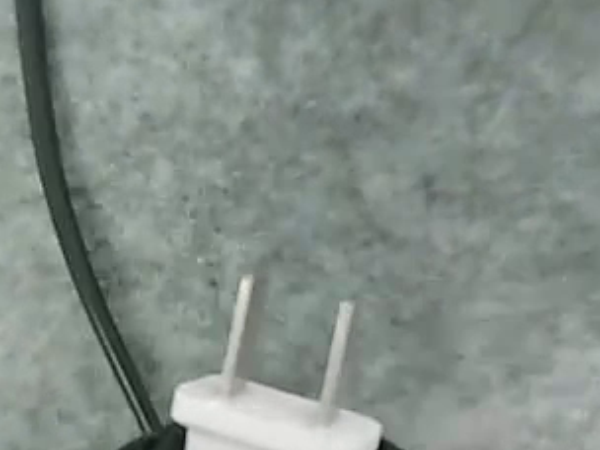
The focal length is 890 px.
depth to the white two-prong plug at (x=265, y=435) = 0.116 meters
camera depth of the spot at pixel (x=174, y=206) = 0.157 meters
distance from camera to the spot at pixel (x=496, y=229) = 0.165 meters
